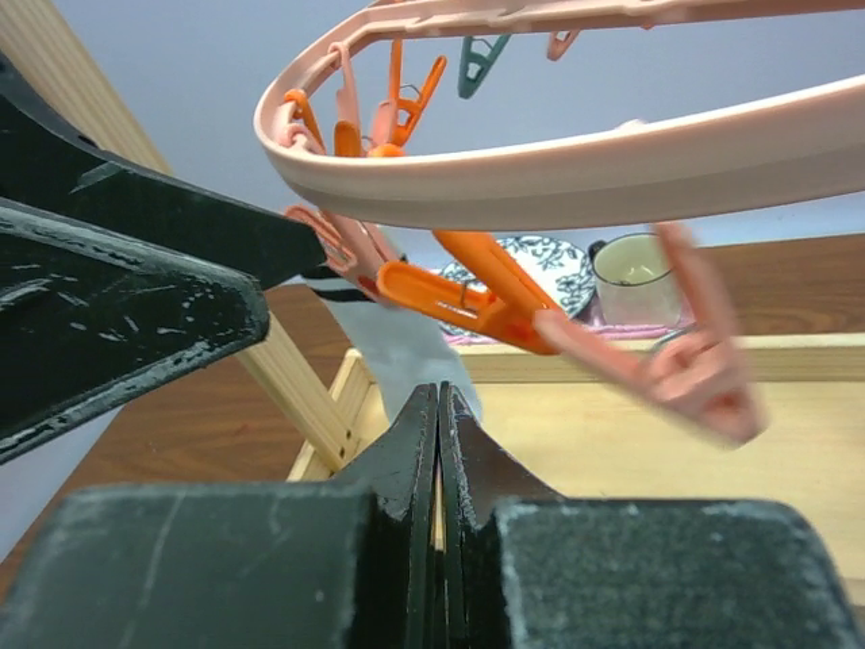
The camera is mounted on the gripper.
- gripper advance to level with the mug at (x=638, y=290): 29.2cm
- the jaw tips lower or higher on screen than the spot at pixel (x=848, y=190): lower
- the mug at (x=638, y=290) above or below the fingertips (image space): above
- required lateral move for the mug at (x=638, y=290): right
